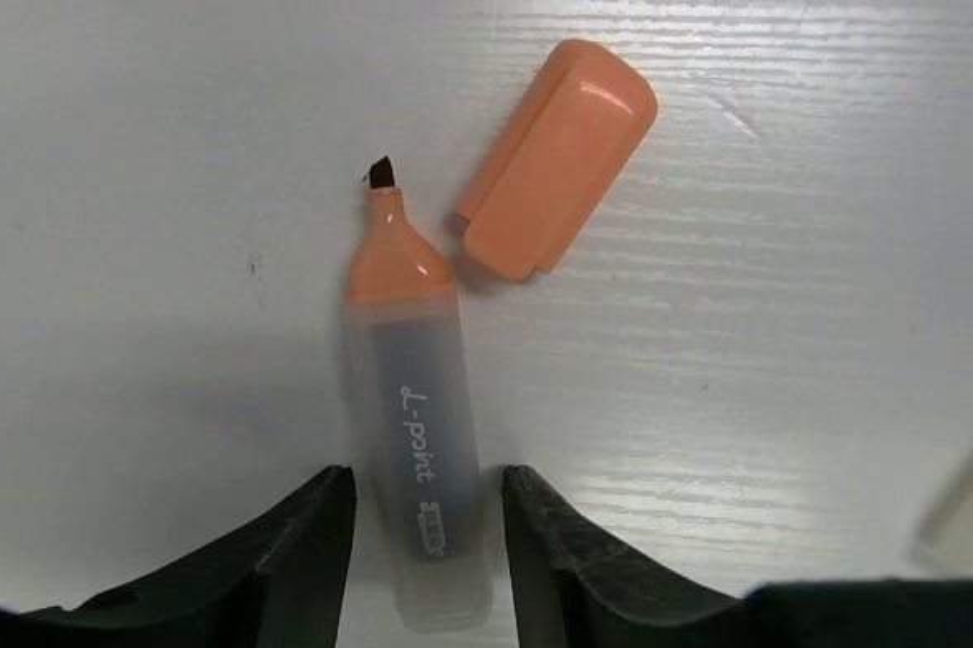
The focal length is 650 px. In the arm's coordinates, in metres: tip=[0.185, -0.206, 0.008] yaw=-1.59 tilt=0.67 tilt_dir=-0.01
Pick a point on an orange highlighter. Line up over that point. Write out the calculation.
Orange highlighter: at (401, 296)
Where the gripper would land: (422, 476)
Offset right in the image ~ -0.004 m
Offset up in the image ~ 0.041 m
Image right, in the arm's axes = (cos(yaw), sin(yaw)) = (cos(-1.59), sin(-1.59)) = (-0.019, -1.000)
Image up, in the arm's axes = (-sin(yaw), cos(yaw)) = (1.000, -0.019)
Move = offset right * image right + offset up * image up = -0.004 * (-0.019, -1.000) + 0.041 * (1.000, -0.019) = (0.041, 0.003) m
Target = tip + move = (0.185, -0.206) + (0.041, 0.003) = (0.226, -0.203) m
Distance to move = sqrt(0.041**2 + 0.003**2) = 0.041 m
Lined up to begin with (within 0.02 m)? 0.041 >= 0.02, so no
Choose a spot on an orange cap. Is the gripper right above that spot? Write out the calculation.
Orange cap: at (584, 114)
Where the gripper would land: (422, 476)
Offset right in the image ~ 0.032 m
Offset up in the image ~ 0.075 m
Image right, in the arm's axes = (cos(yaw), sin(yaw)) = (cos(-1.59), sin(-1.59)) = (-0.019, -1.000)
Image up, in the arm's axes = (-sin(yaw), cos(yaw)) = (1.000, -0.019)
Move = offset right * image right + offset up * image up = 0.032 * (-0.019, -1.000) + 0.075 * (1.000, -0.019) = (0.074, -0.033) m
Target = tip + move = (0.185, -0.206) + (0.074, -0.033) = (0.259, -0.239) m
Distance to move = sqrt(0.074**2 + (-0.033)**2) = 0.081 m
Lined up (within 0.02 m)? 0.081 >= 0.02, so no
